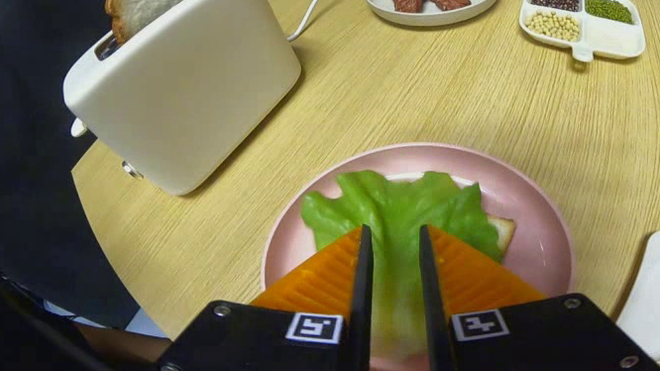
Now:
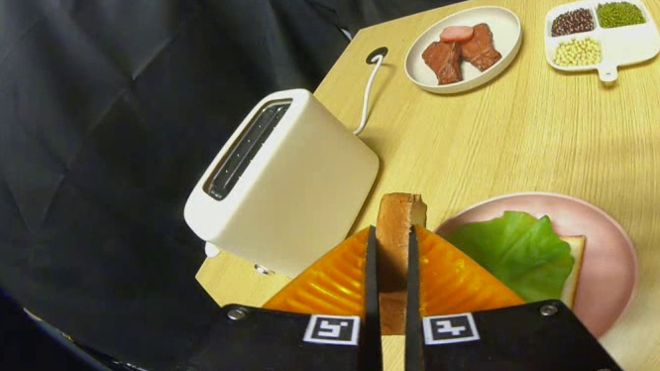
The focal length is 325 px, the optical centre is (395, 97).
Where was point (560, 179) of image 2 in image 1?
[500, 145]
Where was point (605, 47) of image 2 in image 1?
[586, 30]
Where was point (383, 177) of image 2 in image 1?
[300, 89]
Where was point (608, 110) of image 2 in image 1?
[571, 92]
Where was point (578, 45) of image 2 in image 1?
[556, 20]
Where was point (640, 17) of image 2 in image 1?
[629, 19]
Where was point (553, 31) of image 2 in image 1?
[534, 0]
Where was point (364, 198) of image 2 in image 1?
[271, 107]
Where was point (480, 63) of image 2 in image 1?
[445, 5]
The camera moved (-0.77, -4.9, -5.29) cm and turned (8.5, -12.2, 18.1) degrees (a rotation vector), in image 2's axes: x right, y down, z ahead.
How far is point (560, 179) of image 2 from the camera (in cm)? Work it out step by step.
Match in image 1: (500, 145)
Lens distortion: too large to triangulate
Depth ≈ 28.7 cm
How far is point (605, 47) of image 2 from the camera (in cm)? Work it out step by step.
Match in image 1: (586, 30)
Lens distortion: too large to triangulate
Depth ≈ 34.6 cm
